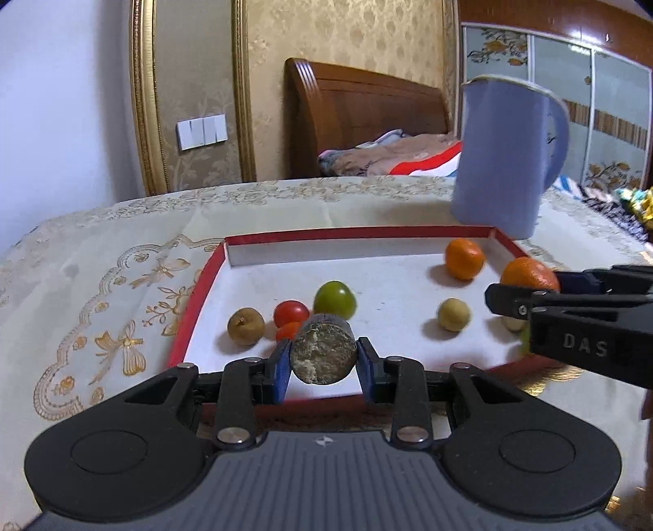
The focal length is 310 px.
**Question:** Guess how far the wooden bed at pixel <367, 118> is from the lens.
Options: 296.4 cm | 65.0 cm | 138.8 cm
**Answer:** 138.8 cm

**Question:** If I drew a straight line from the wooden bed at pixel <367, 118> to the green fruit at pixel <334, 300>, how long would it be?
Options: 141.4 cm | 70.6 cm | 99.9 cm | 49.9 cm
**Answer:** 141.4 cm

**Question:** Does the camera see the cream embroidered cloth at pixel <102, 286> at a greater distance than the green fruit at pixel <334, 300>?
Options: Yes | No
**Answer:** Yes

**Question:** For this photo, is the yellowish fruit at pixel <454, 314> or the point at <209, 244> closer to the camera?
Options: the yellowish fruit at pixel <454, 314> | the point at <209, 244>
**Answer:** the yellowish fruit at pixel <454, 314>

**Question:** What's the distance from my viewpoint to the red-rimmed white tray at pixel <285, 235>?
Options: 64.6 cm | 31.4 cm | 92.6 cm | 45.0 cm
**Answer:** 31.4 cm

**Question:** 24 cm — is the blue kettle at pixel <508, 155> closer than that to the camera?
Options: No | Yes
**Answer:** No

